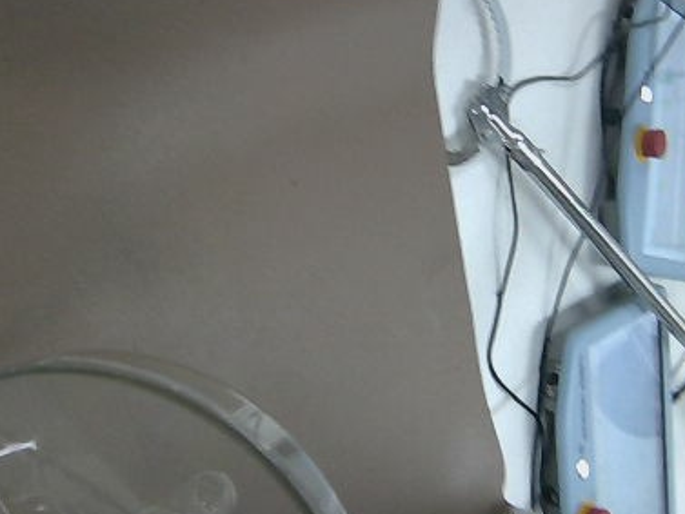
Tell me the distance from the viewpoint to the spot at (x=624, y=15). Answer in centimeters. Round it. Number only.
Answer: 81
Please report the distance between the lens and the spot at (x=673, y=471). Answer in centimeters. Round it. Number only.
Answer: 91
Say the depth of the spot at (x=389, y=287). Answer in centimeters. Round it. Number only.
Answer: 42
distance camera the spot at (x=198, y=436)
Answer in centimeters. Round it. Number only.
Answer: 21
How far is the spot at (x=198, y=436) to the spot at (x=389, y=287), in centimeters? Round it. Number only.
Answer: 23
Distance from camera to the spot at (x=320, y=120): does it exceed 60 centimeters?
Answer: No
